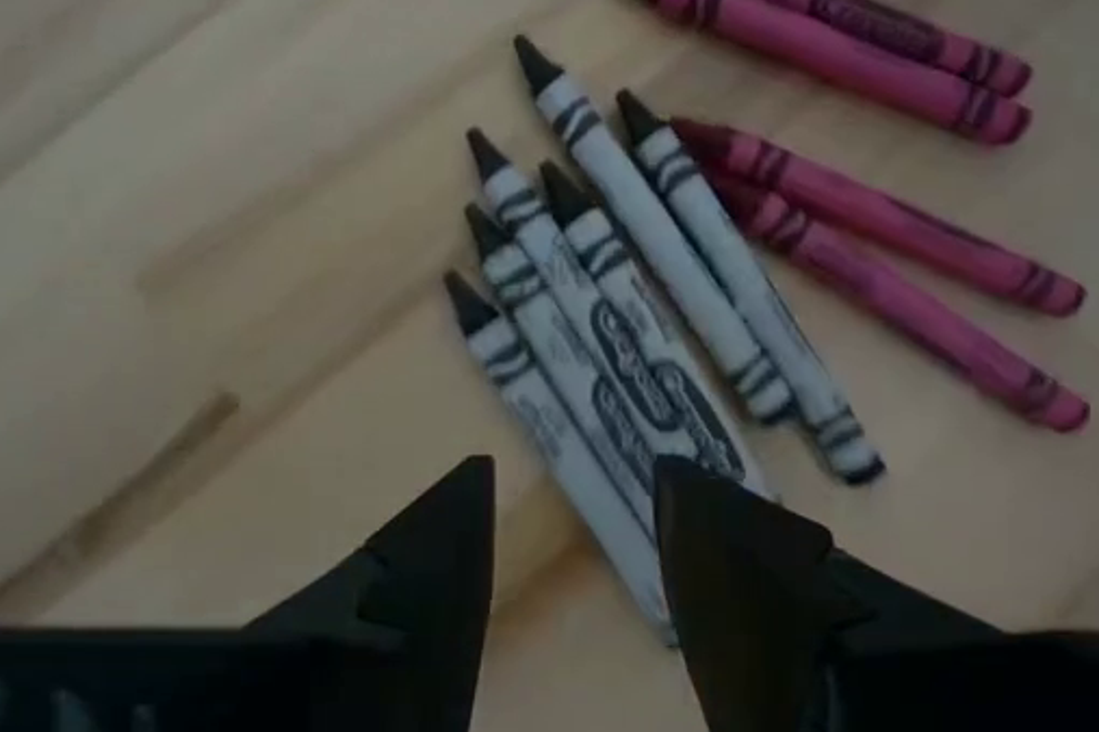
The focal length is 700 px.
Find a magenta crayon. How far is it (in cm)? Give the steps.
Position in the image: (774, 224)
Endpoints: (709, 179), (1082, 425)
Apparent size = √((1082 − 709)² + (425 − 179)²) = 447 px
Actual size ≈ 9.5 cm
Distance from the camera = focal length × actual size ÷ apparent size = 700 × 9.5 ÷ 447 = 14.9 cm
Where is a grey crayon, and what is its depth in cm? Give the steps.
Position in the image: (564, 105)
Endpoints: (518, 38), (781, 417)
Apparent size = √((781 − 518)² + (417 − 38)²) = 461 px
Actual size ≈ 9.4 cm
Distance from the camera = focal length × actual size ÷ apparent size = 700 × 9.4 ÷ 461 = 14.3 cm
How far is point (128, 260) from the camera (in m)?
0.138
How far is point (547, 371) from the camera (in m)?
0.140
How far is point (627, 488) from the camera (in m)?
0.140
